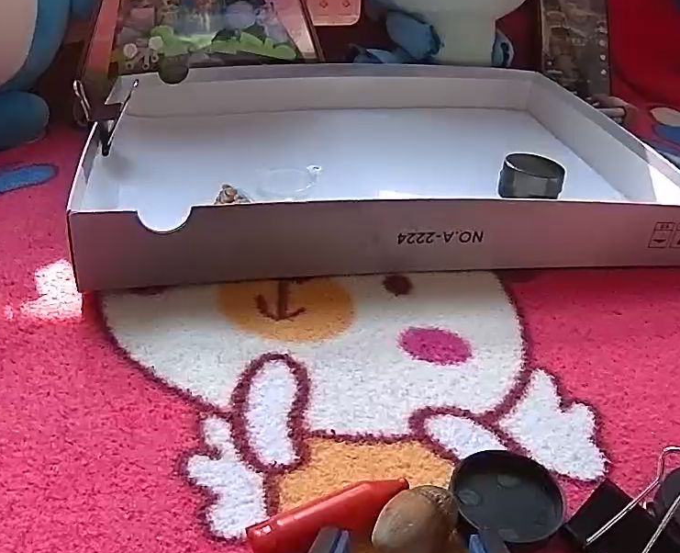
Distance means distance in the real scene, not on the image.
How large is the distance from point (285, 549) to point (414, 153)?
11.33 inches

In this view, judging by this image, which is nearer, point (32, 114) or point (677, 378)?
point (677, 378)

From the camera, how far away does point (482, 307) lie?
0.272m

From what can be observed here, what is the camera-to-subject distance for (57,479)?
0.184 m

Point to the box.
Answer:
(390, 238)

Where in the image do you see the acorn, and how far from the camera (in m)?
(415, 523), 0.161 m

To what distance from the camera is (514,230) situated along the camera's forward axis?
0.285 meters

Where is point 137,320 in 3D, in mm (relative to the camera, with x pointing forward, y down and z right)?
(251, 15, -77)

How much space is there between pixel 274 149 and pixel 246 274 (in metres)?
0.147

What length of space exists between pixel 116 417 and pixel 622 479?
162 mm

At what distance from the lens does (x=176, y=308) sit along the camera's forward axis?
0.258m

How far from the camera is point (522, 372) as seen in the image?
0.777 feet

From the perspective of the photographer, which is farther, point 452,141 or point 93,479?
point 452,141

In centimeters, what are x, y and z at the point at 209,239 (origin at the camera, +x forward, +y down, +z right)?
(25.9, -1.5, -5.0)

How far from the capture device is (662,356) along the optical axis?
0.830 feet

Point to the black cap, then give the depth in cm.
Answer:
[507, 497], 18.0 cm

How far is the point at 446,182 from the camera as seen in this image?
0.370 metres

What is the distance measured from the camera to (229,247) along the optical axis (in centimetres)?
26.3

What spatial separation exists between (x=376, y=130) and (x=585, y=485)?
11.57 inches

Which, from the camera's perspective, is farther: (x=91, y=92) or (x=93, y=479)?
(x=91, y=92)
